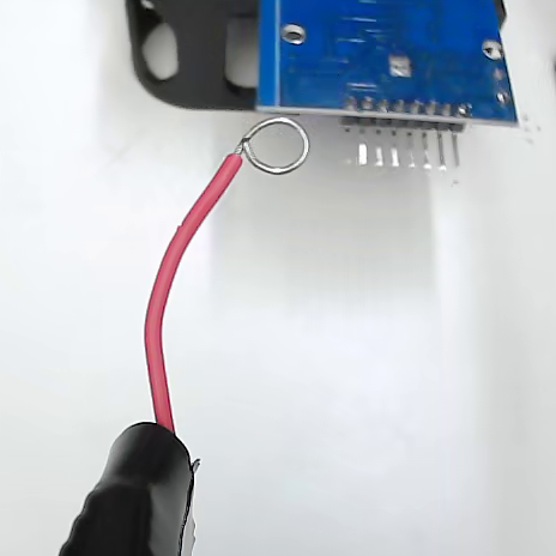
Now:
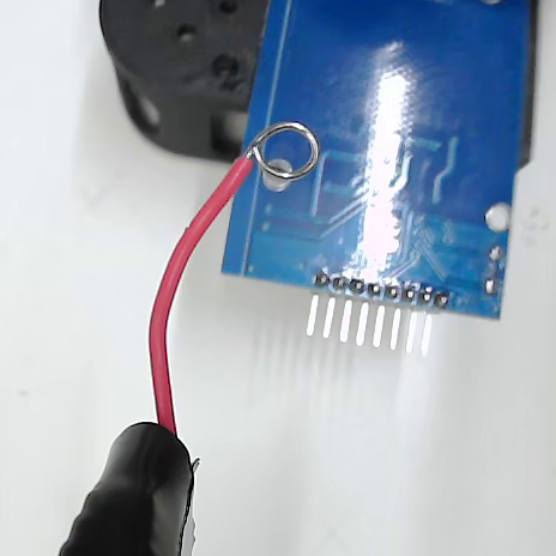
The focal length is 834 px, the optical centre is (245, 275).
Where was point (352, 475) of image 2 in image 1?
[413, 365]
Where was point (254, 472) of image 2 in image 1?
[312, 376]
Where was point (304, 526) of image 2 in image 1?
[375, 426]
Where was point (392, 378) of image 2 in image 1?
[430, 267]
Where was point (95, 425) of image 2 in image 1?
[139, 352]
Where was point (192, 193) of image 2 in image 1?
[209, 133]
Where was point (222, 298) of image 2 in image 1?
[252, 216]
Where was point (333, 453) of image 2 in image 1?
[389, 346]
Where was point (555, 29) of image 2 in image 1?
out of view
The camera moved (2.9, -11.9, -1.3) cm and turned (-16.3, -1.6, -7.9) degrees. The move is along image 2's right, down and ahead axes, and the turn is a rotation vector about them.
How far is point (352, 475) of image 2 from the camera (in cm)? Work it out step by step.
In image 1: (413, 365)
Lens distortion: too large to triangulate
Depth ≈ 30.8 cm
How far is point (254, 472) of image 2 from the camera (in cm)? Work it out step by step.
In image 1: (312, 376)
Lens distortion: too large to triangulate
Depth ≈ 30.8 cm
